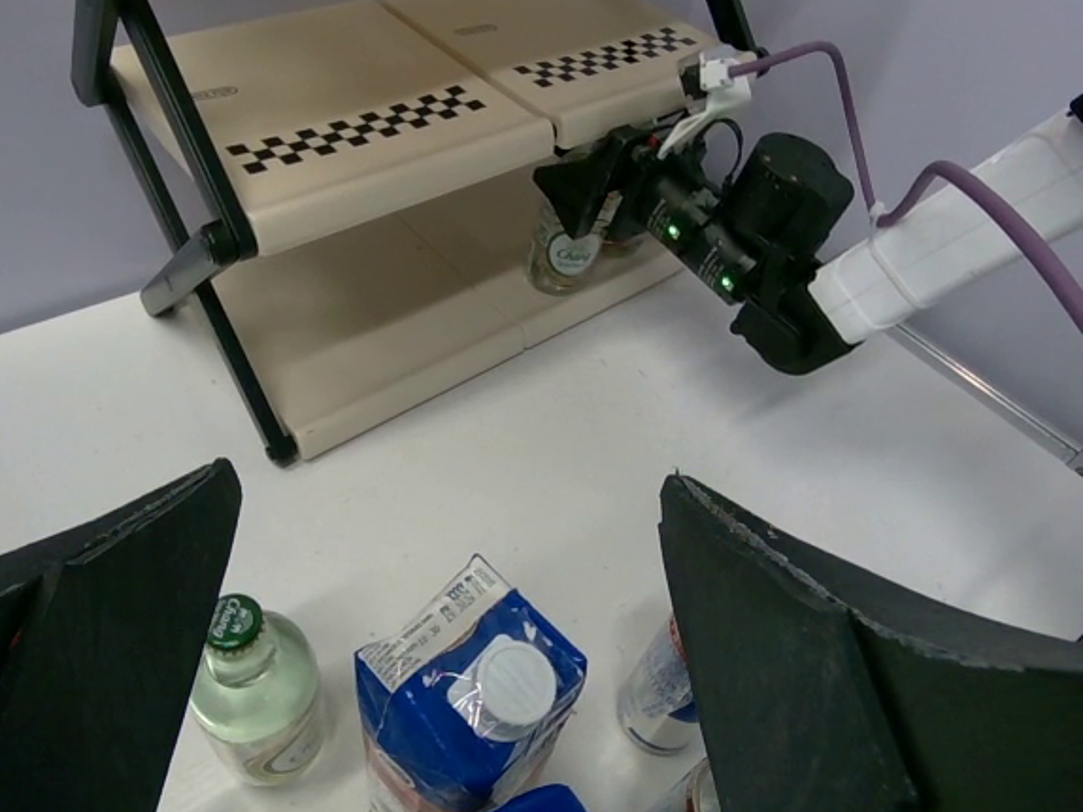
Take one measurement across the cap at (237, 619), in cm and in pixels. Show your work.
True span ≈ 2.4 cm
Endpoints: (229, 651), (244, 596)
Span in the image = √((244 − 229)² + (651 − 596)²) = 57 px
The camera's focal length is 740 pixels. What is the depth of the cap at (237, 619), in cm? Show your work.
Distance = focal length × true span ÷ span in the image = 740 × 2.4 ÷ 57 = 31.2 cm
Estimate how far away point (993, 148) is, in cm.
68.5
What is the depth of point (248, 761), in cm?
38.1
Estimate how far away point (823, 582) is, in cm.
8.9
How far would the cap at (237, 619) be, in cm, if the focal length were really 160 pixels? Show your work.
Distance = focal length × true span ÷ span in the image = 160 × 2.4 ÷ 57 = 6.7 cm
